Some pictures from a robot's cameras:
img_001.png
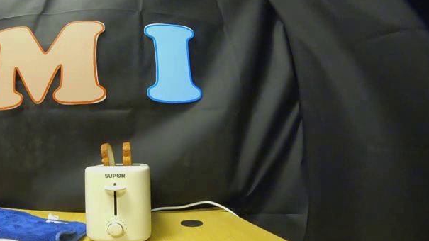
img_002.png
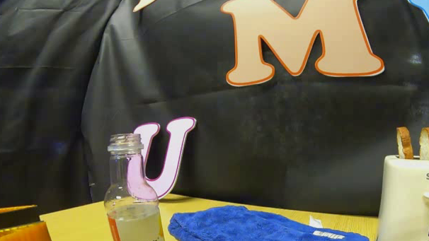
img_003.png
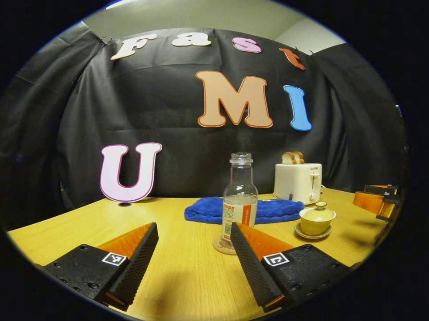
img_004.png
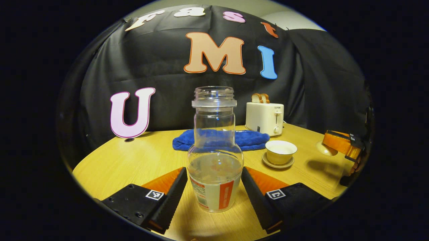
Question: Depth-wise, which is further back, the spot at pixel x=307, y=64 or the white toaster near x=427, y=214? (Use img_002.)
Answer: the spot at pixel x=307, y=64

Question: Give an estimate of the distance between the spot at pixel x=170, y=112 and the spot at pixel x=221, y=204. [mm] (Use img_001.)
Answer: roughly 365 mm

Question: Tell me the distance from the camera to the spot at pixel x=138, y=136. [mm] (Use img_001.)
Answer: roughly 652 mm

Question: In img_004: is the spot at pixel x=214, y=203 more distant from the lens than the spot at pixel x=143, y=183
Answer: no

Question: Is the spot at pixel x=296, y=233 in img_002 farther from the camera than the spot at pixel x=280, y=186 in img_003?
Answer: no

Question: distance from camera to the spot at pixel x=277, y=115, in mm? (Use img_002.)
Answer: roughly 559 mm

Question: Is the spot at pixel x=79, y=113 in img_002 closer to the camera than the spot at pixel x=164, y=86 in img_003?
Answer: no

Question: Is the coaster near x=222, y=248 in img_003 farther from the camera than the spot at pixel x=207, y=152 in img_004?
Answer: yes

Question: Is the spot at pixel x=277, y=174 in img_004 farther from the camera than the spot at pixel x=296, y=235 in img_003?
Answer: no

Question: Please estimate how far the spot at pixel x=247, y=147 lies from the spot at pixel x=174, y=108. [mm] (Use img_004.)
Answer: roughly 411 mm

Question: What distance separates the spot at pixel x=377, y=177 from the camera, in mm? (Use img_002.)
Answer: roughly 408 mm

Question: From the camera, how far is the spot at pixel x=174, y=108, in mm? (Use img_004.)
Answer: roughly 524 mm

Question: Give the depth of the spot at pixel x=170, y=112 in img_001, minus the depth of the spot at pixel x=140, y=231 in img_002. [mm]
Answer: 484 mm

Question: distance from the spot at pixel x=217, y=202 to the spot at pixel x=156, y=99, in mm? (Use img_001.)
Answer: roughly 409 mm

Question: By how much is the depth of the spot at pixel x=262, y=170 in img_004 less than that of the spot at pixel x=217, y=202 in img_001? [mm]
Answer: 471 mm

